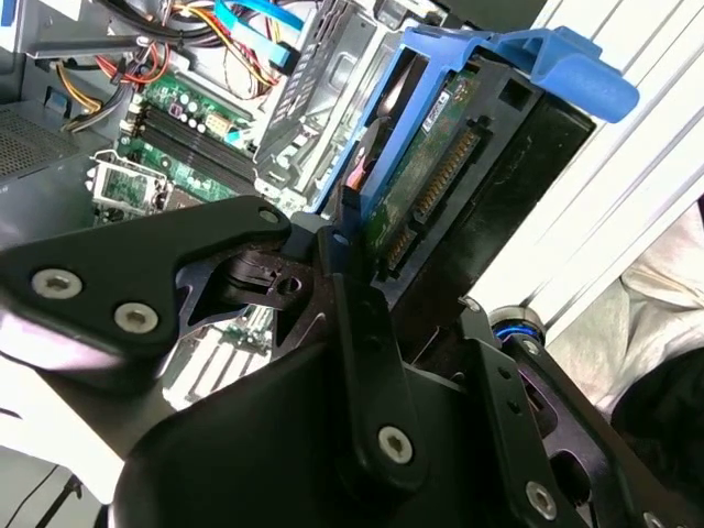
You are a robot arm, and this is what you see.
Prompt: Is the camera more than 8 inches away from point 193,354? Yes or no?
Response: Yes.

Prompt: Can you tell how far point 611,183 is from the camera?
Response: 40.6 centimetres.

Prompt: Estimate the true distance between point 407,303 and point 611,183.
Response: 37.5 centimetres.

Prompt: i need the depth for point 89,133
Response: 43.0 centimetres.

